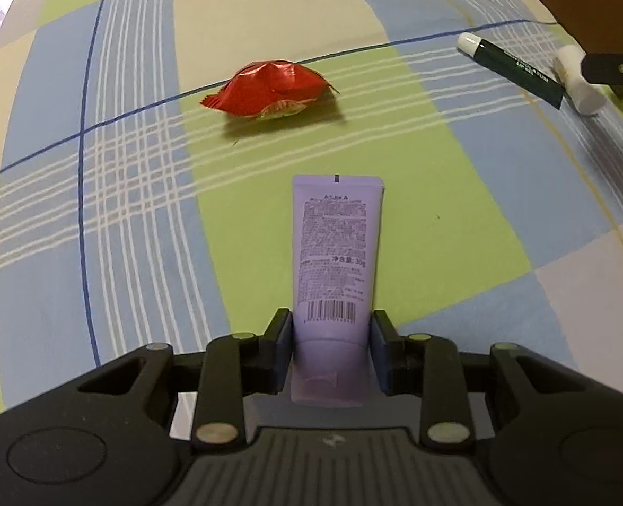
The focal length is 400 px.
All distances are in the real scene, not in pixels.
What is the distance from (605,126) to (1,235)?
0.41 metres

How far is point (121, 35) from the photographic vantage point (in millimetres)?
251

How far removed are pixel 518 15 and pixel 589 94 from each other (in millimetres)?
108

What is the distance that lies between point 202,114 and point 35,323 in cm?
15.5

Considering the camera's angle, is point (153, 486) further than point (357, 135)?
No

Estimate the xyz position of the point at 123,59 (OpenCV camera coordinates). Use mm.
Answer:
(-139, -137, 240)

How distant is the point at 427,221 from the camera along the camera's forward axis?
0.19 metres

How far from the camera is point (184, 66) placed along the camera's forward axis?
0.23 meters

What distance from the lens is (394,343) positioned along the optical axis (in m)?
0.11

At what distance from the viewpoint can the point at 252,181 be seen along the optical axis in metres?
0.20

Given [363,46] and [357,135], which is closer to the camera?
[357,135]

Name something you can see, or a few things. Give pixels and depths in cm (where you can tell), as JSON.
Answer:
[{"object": "bottle", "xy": [578, 80]}, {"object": "purple tube", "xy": [336, 247], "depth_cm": 15.6}, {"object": "red wrapper", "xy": [270, 90], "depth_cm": 19.0}, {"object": "green tube", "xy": [511, 68], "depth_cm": 21.5}]

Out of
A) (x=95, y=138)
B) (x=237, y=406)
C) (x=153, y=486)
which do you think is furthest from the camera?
(x=95, y=138)

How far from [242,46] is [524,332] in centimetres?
24.1

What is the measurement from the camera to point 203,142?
8.30 inches

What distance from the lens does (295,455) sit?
0.06 m

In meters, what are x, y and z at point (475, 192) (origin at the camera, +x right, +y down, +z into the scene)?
(0.085, -0.031, 0.193)

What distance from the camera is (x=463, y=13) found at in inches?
9.67
